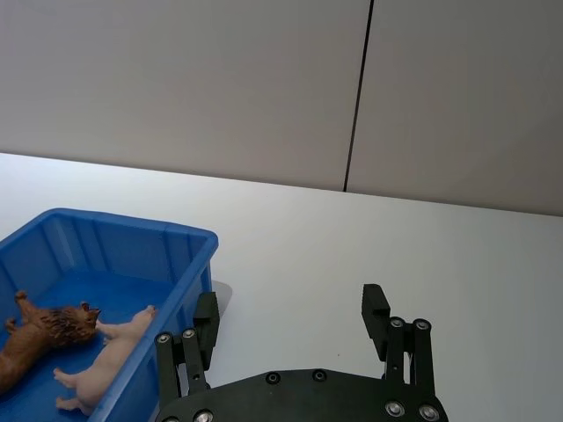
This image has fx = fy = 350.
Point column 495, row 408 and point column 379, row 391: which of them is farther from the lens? Point column 495, row 408.
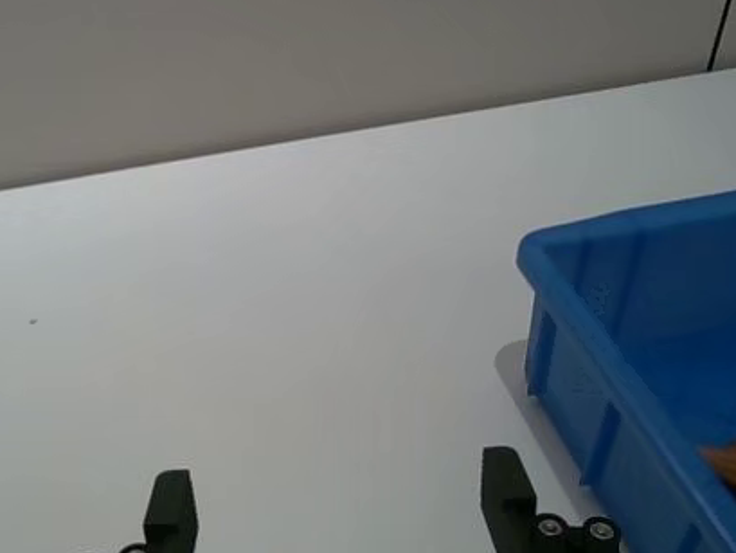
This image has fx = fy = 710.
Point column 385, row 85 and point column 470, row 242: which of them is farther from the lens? Point column 385, row 85.
